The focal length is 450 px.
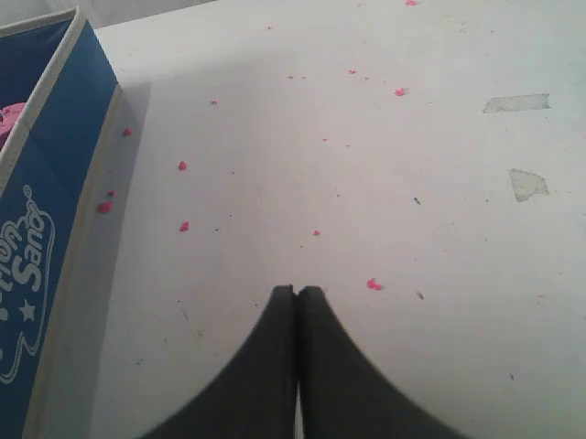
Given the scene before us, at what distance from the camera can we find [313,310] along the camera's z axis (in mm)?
100

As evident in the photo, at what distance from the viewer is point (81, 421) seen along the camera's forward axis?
0.211m

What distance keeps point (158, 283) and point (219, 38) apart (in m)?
0.331

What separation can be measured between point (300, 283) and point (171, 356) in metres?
0.076

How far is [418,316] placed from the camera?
0.224 metres

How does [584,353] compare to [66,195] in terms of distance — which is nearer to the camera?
[584,353]

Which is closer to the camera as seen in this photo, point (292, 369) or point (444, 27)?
point (292, 369)

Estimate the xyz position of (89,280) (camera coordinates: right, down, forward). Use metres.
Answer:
(-0.122, 0.049, 0.273)

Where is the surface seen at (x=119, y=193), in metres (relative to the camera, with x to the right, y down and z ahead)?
(-0.125, -0.004, 0.330)

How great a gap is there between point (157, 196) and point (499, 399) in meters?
0.240

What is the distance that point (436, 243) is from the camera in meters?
0.255

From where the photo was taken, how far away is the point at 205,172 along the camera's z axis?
333 mm

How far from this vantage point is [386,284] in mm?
240

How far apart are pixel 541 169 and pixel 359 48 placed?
0.714ft

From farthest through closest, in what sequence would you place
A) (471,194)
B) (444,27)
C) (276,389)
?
1. (444,27)
2. (471,194)
3. (276,389)

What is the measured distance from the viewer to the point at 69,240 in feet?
0.953

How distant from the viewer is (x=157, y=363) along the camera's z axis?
0.226 meters

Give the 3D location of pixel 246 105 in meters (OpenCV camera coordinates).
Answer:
(-0.039, -0.081, 0.392)

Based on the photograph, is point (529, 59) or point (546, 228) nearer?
point (546, 228)

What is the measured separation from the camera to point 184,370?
221 millimetres

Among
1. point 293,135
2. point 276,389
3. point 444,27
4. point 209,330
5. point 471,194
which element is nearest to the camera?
point 276,389

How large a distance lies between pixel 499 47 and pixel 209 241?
310mm

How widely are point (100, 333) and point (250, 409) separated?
0.208m
